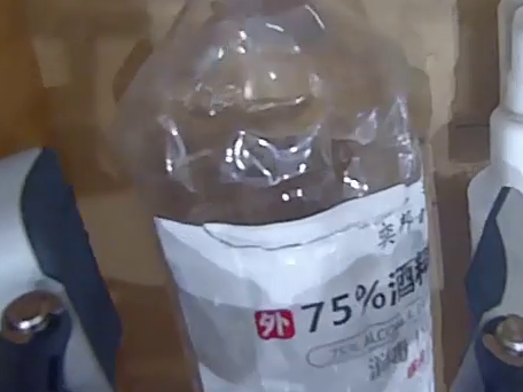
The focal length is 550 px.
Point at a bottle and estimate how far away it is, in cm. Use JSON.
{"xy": [267, 139], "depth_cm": 8.9}
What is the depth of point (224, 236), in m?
0.094
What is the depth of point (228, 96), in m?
0.089
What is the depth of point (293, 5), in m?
0.093
